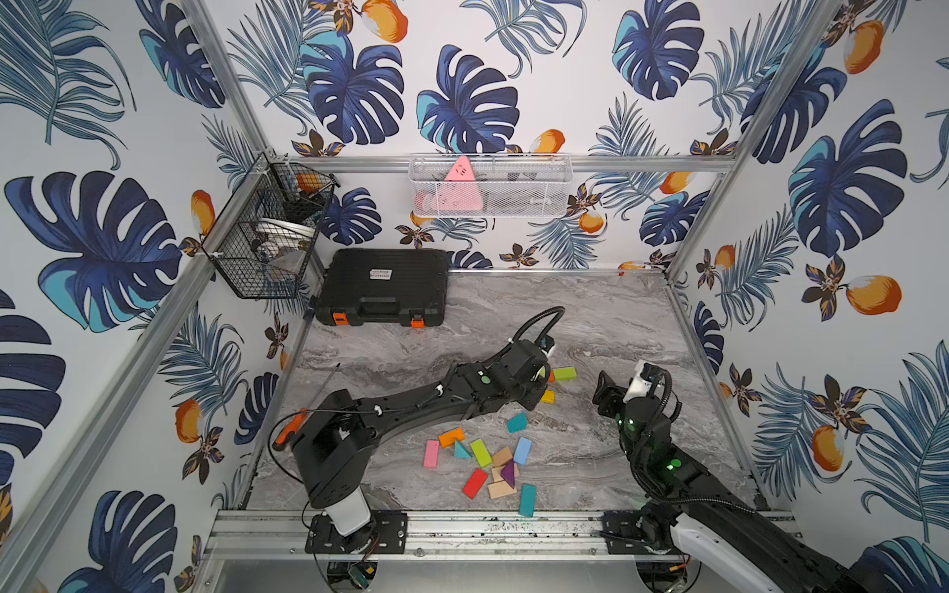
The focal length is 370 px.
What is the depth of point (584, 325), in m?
1.111
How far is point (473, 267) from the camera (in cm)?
128.8
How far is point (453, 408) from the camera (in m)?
0.549
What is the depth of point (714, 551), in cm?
57.7
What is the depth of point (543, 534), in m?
0.773
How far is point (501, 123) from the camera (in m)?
0.884
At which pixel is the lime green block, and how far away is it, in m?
(484, 459), 0.849 m
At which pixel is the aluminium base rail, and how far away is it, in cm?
(574, 536), 77.3 cm
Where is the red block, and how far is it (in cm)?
(472, 487), 82.2 cm
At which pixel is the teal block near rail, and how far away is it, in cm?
(527, 502), 80.1 cm
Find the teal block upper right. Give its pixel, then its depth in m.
(519, 422), 0.917 m
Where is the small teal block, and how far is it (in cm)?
(460, 451), 84.5 cm
